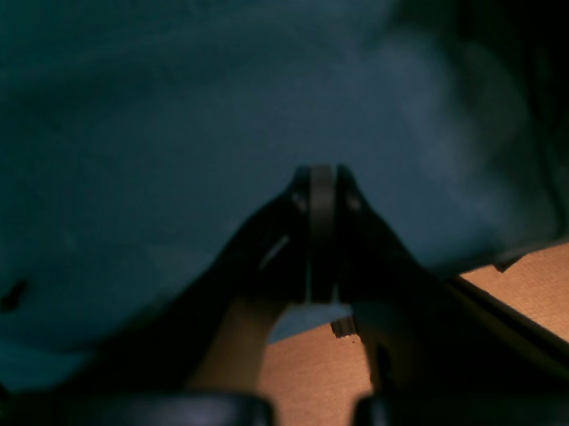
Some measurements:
Query: Now find how far pixel <0, 95> is from pixel <279, 351>. (Unit: millimetres)
Result: 935
Query: Estimate how far from the lens pixel <279, 351> is. (Unit: millimetres)
Result: 985
Query: camera to pixel <512, 141> distance pls
(Unit: millimetres)
Result: 157
Query: Work out how far pixel <469, 39> is from the camera's viewpoint. (Unit: millimetres)
Result: 158
